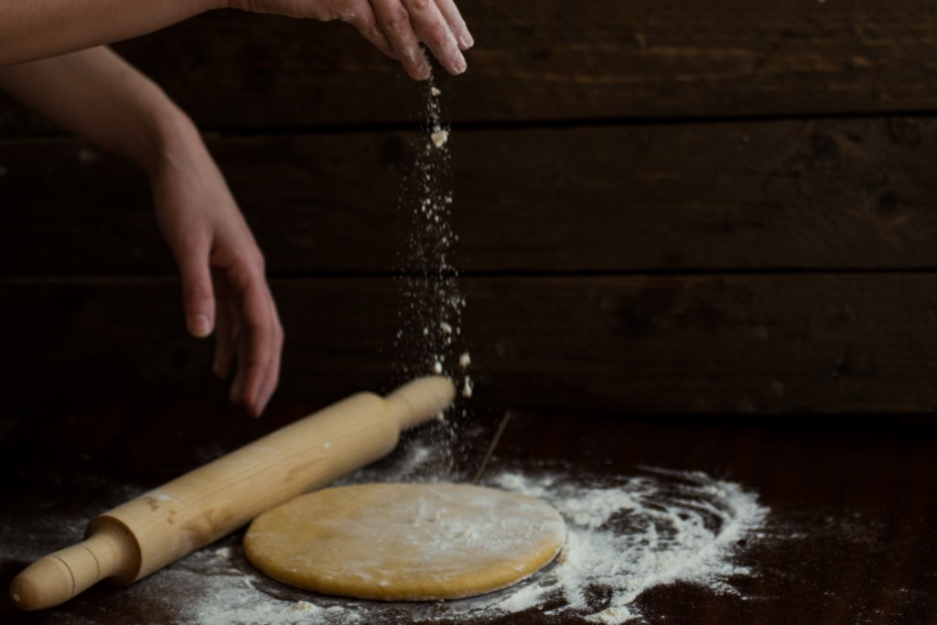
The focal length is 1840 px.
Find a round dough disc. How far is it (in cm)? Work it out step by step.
Position in the image: (406, 540)
Opposite edges: (243, 545), (564, 537)
Size in pixels = sqrt((564 - 243)^2 + (545 - 537)^2) = 321 px
True size: about 24.0 cm
Distance = focal length * true size / size in pixels = 1840 * 24.0 / 321 = 137.6 cm
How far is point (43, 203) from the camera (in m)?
1.980
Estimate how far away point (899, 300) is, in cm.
179.5
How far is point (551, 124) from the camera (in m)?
1.828
